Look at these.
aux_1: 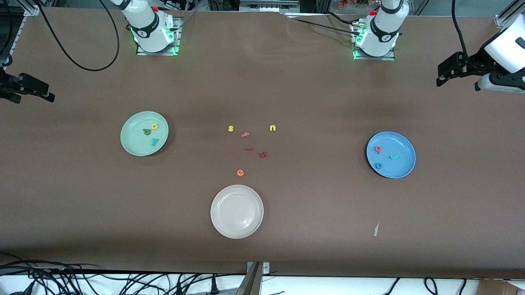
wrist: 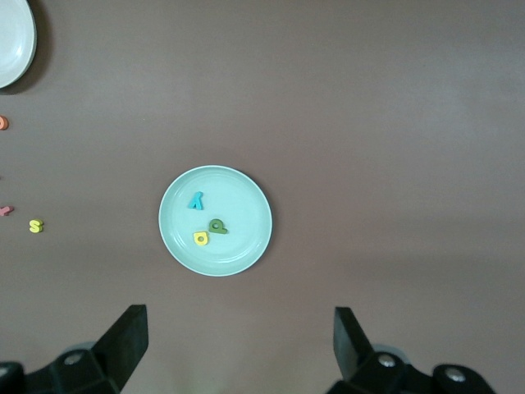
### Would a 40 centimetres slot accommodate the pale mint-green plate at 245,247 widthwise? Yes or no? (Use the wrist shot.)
Yes

